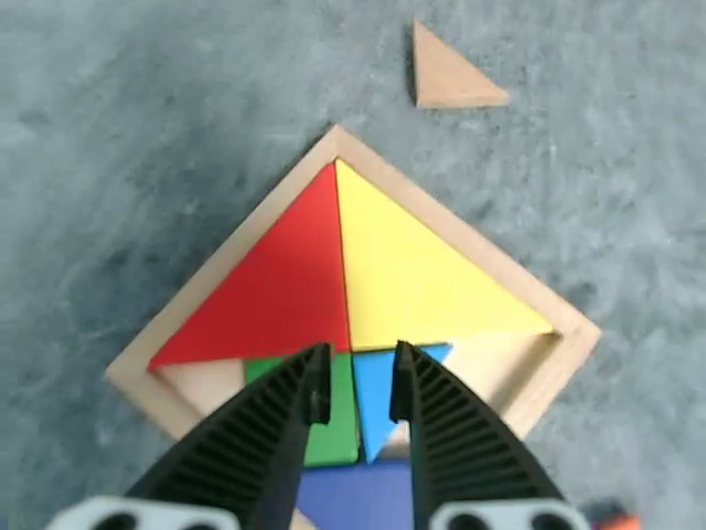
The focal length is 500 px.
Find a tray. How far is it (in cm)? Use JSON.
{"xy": [573, 330], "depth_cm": 17.0}
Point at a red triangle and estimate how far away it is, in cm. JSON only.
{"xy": [276, 293], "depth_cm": 17.0}
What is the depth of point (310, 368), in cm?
11.3
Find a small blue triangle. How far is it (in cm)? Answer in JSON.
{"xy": [373, 415], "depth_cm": 16.3}
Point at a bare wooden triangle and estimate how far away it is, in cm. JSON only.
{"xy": [446, 81], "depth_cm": 18.7}
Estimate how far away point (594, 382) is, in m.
0.173
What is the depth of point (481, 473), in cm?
8.3
